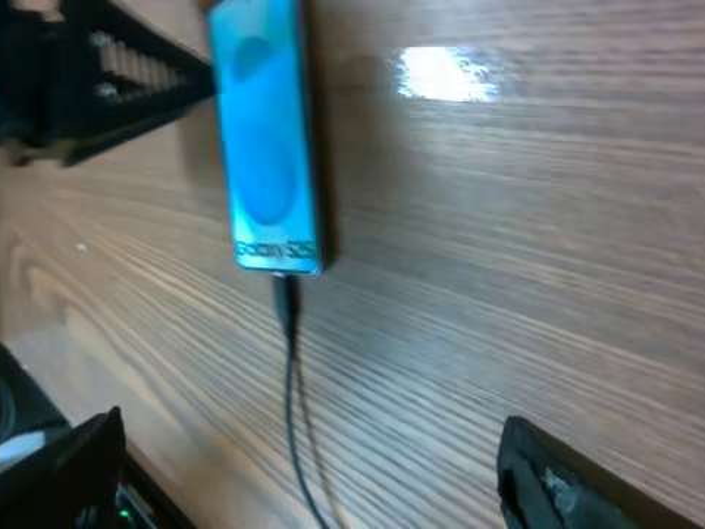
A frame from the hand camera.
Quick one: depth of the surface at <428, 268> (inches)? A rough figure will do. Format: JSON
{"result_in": 8}

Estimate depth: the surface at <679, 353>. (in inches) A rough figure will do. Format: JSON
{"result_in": 6}

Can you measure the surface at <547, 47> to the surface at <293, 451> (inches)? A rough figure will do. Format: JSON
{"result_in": 10}

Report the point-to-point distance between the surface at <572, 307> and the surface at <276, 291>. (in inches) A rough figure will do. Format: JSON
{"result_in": 6}

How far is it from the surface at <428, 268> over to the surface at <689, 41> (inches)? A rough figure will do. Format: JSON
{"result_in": 4}

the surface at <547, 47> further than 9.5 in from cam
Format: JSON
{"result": false}

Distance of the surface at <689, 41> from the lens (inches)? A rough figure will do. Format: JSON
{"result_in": 5}

